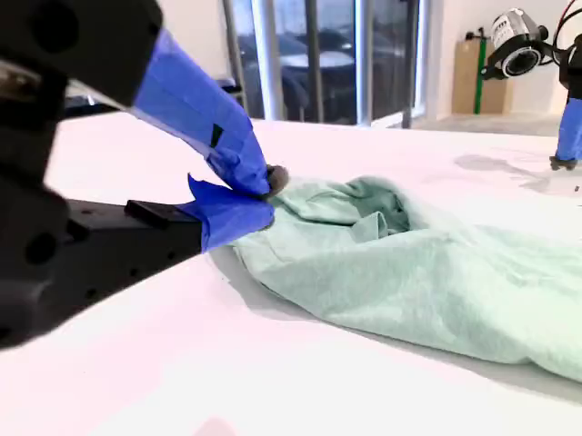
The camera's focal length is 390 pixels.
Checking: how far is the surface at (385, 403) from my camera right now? Maybe 13.7 centimeters.
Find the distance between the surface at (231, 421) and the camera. Approximately 13.5 centimeters.
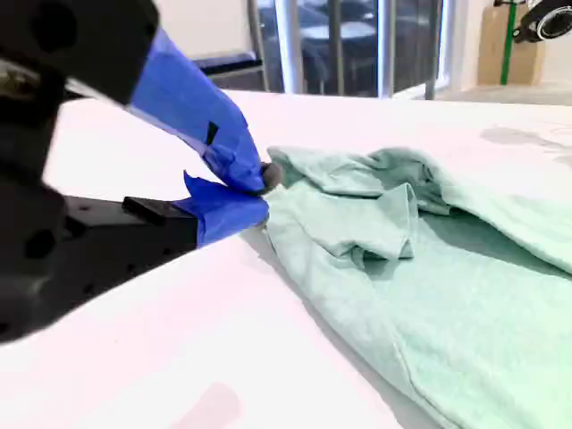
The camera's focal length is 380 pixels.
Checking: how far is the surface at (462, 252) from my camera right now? Maybe 19.9 centimeters.
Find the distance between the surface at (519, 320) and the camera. Approximately 15.4 centimeters.
